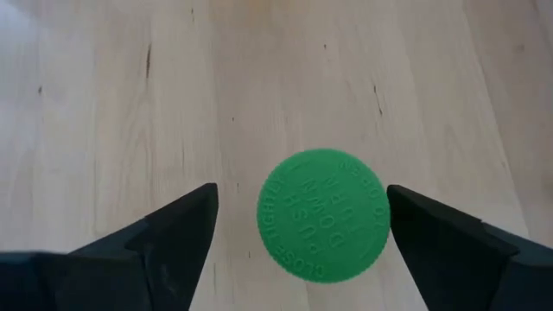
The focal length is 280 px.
Input: For alignment with the green-capped medicine bottle, what lateral step should the arm take?
Output: 0.5 centimetres right.
